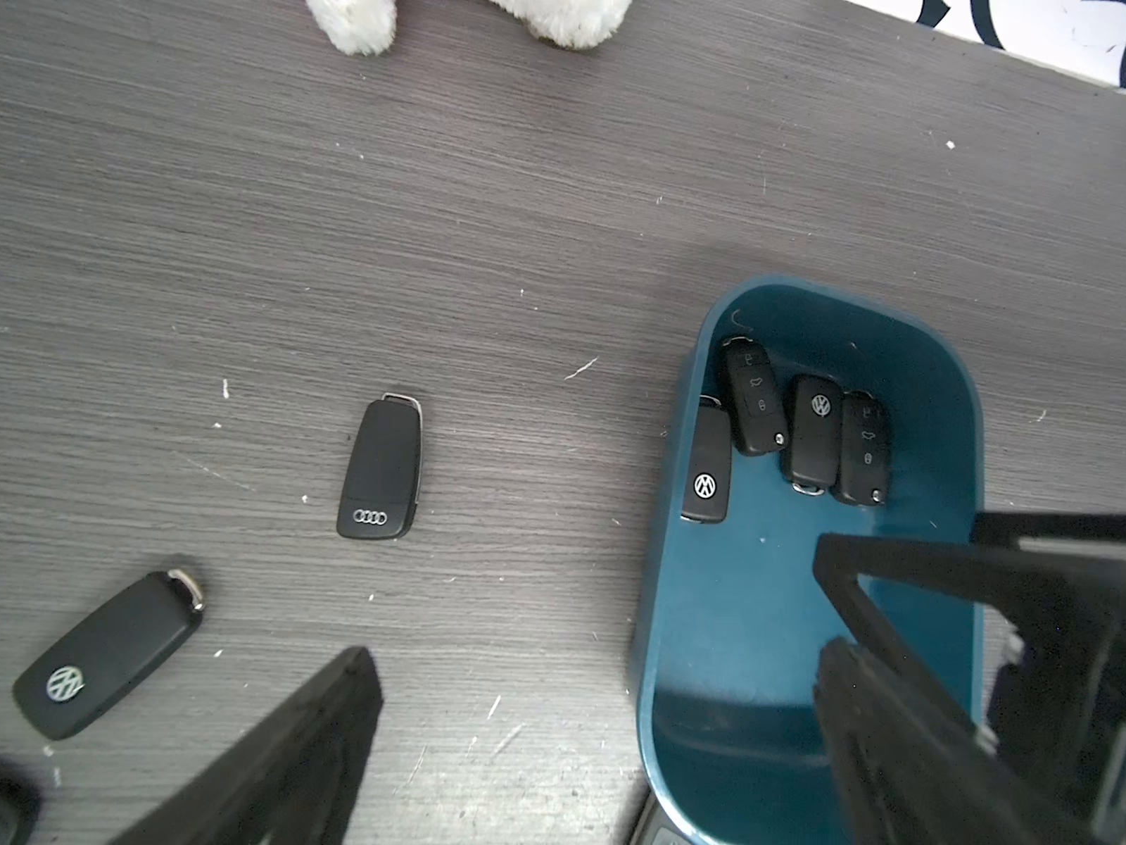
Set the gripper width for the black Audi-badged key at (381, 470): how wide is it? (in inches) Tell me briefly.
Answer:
Best guess: 1.4in.
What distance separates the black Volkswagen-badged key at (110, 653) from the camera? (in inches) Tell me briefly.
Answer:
7.9in or so.
